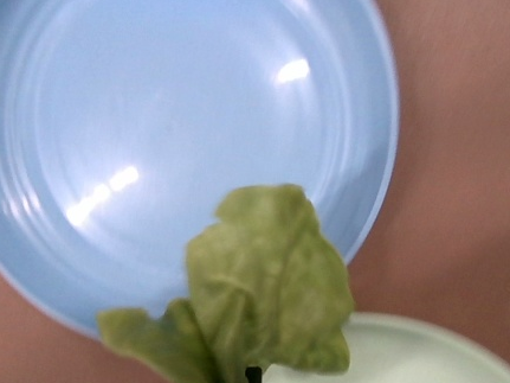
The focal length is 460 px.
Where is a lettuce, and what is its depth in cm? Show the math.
Pixel: (246, 291)
Edge pixels: (186, 247), (301, 370)
Apparent size = √((301 - 186)² + (370 - 247)²) = 168 px
Real size ≈ 5.2 cm
Distance = focal length × real size / apparent size = 460 × 5.2 / 168 = 14.2 cm
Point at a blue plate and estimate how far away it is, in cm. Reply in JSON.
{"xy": [169, 90], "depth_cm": 21.1}
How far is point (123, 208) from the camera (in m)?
0.220
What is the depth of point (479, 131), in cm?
20.7
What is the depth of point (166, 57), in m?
0.208
